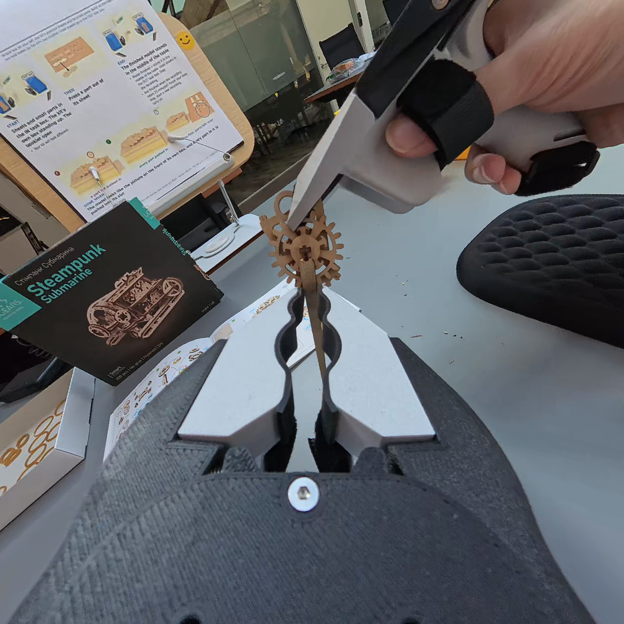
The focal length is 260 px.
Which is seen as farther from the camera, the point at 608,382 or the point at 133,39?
the point at 133,39

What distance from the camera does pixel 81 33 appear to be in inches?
14.65

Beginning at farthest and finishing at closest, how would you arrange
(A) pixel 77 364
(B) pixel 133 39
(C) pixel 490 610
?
(B) pixel 133 39
(A) pixel 77 364
(C) pixel 490 610

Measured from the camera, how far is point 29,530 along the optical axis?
0.257 metres

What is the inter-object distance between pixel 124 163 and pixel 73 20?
0.187 meters

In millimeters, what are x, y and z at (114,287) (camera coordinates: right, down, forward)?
(-244, -31, 323)

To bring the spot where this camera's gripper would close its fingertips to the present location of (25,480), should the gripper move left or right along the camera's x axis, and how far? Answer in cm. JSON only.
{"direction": "left", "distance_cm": 28.9}

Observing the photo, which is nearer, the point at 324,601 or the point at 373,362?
the point at 324,601

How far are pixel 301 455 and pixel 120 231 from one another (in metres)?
0.315

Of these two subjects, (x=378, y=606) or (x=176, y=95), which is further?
(x=176, y=95)

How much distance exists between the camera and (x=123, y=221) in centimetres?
30.4

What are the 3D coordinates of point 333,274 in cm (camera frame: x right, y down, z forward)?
(1.3, -2.2, 15.5)

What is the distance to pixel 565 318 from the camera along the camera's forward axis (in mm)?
167

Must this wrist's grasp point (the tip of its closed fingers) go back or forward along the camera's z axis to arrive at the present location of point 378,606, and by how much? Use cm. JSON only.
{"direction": "back", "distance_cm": 11.5}

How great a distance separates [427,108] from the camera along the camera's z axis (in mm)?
106

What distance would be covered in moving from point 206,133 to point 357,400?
1.725 ft

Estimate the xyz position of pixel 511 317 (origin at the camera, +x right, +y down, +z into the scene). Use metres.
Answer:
(0.146, 0.004, 0.191)

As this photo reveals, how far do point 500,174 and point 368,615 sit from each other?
16.8 centimetres

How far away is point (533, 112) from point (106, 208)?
512 mm

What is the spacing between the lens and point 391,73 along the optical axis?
0.339 ft

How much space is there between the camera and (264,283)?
38.5 centimetres

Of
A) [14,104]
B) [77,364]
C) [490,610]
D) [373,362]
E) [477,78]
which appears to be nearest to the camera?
[490,610]

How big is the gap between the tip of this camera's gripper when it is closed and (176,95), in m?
0.479

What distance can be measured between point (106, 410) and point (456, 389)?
40.7cm

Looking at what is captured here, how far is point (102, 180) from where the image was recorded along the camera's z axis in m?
0.404

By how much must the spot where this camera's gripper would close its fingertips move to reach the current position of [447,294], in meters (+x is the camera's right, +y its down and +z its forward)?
(0.120, -0.001, 0.078)

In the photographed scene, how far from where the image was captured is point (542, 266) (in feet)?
0.623
